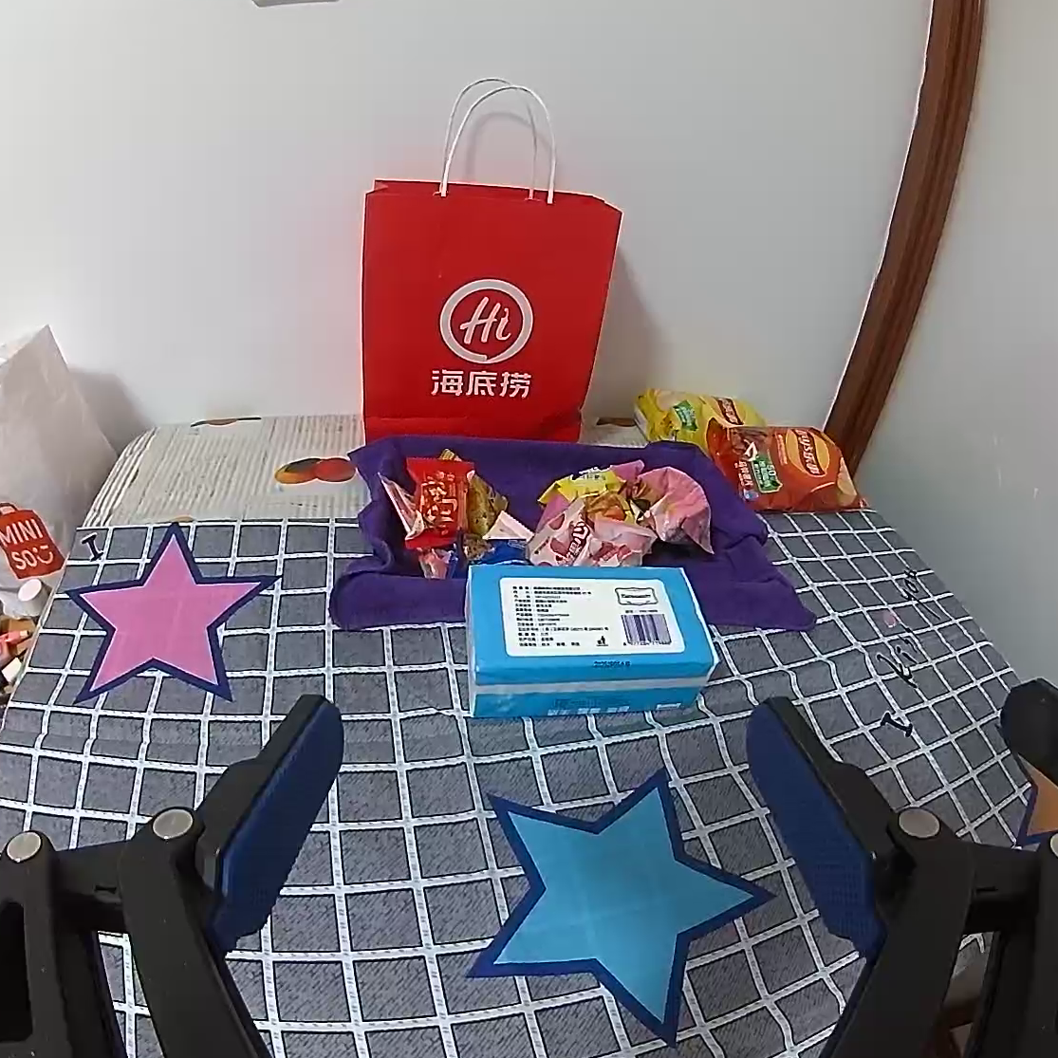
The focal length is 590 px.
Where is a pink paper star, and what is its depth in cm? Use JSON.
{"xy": [157, 613], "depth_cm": 37.8}
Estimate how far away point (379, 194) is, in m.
0.405
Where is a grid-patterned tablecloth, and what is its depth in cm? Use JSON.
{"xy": [822, 646], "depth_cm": 45.7}
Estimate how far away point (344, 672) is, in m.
0.374
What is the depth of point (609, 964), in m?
0.247
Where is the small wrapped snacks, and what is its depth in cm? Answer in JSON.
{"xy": [555, 512], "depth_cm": 48.7}
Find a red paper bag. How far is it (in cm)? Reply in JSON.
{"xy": [488, 314], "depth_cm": 49.5}
